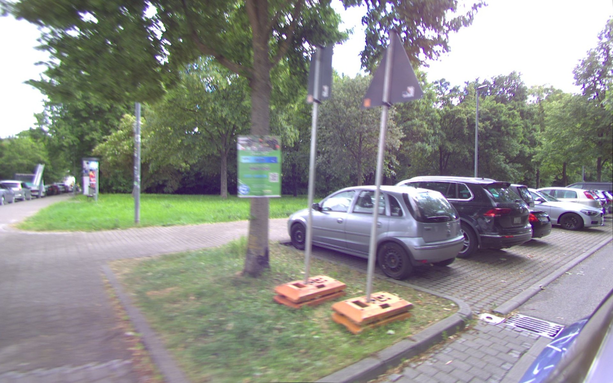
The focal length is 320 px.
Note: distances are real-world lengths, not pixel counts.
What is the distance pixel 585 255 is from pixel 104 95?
1041 centimetres

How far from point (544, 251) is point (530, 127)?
36.5 meters

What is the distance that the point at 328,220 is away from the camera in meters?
6.23

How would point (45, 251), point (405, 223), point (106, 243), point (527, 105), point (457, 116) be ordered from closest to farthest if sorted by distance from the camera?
1. point (405, 223)
2. point (45, 251)
3. point (106, 243)
4. point (457, 116)
5. point (527, 105)

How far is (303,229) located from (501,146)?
3302cm

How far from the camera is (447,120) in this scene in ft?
107

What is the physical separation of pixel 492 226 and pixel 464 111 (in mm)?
29226

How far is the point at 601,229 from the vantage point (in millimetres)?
11232

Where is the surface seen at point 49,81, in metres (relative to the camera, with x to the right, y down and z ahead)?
(-3.59, -1.45, 4.49)

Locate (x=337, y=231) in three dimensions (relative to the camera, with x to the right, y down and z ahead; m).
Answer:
(0.68, 0.81, 6.15)

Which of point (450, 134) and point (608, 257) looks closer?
point (608, 257)

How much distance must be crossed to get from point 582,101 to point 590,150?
389 cm

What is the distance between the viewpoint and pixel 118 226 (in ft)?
27.0

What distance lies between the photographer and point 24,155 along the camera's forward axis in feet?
195

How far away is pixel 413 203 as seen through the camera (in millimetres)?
5074

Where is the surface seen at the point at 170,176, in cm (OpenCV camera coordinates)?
(-1184, -100, 2846)

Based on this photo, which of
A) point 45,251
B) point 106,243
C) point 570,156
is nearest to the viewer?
point 45,251

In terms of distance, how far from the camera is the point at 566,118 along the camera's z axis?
22.4 meters

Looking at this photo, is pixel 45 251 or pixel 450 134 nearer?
pixel 45 251

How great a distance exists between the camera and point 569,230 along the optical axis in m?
10.7

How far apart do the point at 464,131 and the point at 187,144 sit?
26.9 m

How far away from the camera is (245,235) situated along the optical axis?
25.3 feet

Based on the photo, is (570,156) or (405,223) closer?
(405,223)
